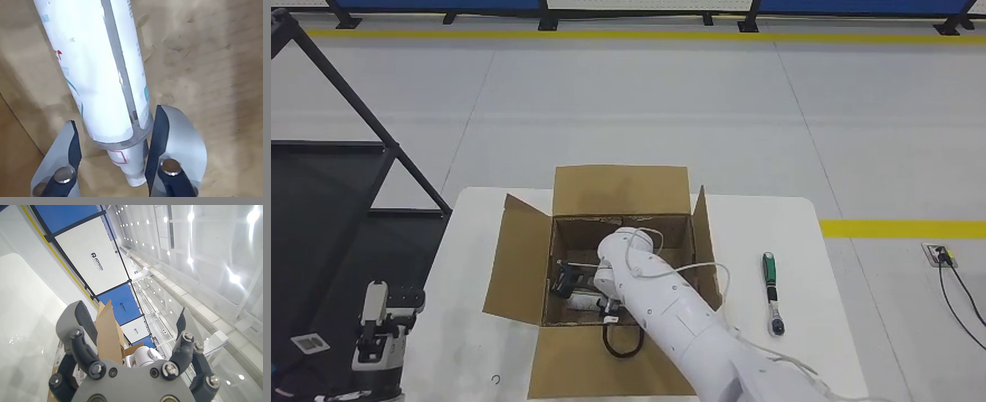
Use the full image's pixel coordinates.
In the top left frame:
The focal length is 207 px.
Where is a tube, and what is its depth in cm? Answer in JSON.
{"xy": [87, 49], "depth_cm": 7.7}
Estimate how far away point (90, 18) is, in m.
0.07
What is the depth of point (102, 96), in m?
0.09
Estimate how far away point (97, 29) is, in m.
0.07
